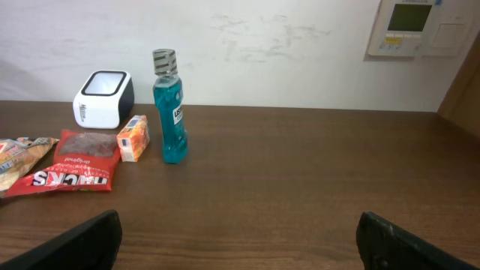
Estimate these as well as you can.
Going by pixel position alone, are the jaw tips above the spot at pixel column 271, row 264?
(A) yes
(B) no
(A) yes
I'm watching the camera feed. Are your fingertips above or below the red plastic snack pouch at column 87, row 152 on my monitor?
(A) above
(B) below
(B) below
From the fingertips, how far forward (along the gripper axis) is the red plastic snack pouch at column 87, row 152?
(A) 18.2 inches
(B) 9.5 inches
(B) 9.5 inches
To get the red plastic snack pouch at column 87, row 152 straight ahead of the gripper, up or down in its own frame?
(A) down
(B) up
(A) down
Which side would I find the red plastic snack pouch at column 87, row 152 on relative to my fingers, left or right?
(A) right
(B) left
(B) left
